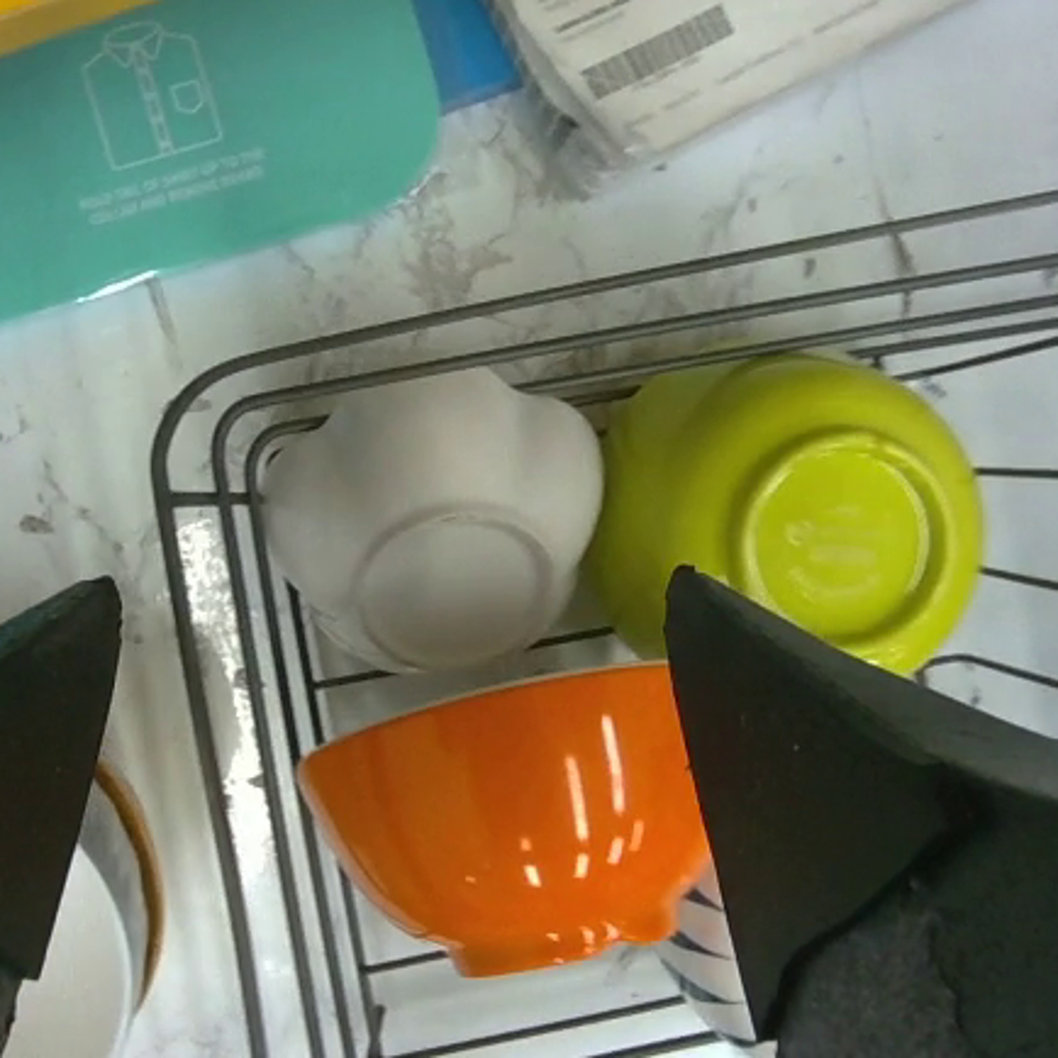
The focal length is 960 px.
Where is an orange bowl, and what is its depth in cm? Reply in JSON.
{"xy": [520, 825], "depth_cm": 20.7}
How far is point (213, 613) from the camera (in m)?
0.312
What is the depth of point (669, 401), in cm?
27.0
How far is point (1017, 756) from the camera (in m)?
0.078
